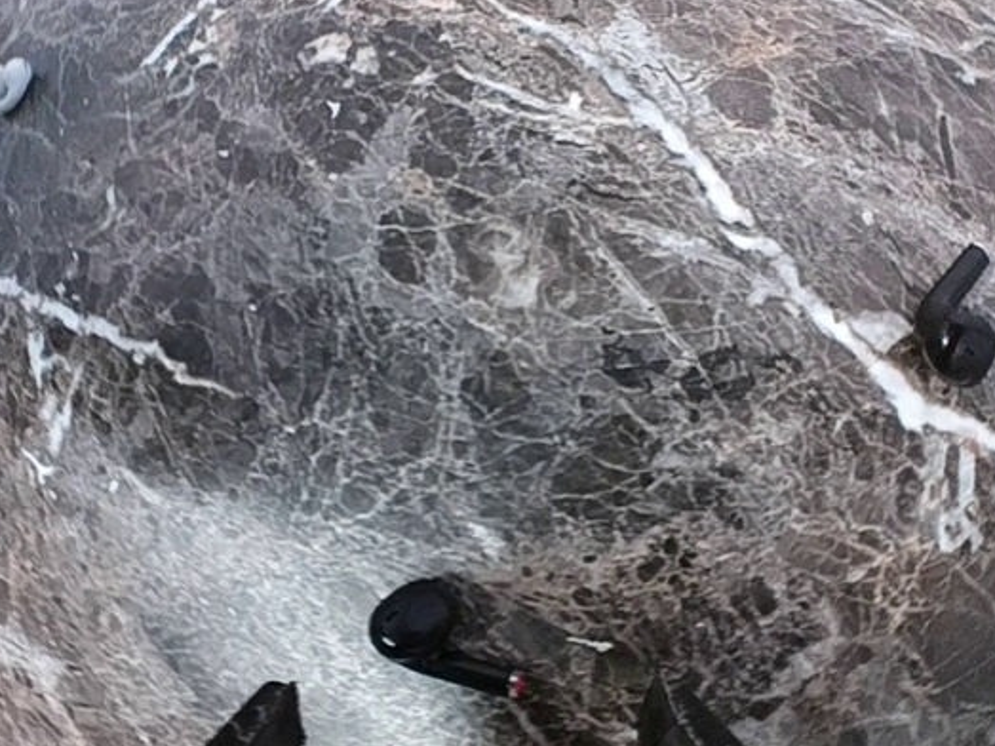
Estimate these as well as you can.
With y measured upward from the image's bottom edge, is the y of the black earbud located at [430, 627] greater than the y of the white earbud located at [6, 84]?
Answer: No.
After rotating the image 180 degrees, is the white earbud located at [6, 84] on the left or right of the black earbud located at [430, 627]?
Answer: Right.
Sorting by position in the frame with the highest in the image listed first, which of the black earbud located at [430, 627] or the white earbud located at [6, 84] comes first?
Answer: The white earbud.
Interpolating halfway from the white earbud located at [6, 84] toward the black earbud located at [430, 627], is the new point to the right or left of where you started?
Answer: Right.
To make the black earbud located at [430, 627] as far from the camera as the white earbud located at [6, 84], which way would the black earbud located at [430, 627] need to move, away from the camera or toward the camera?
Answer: Away from the camera.
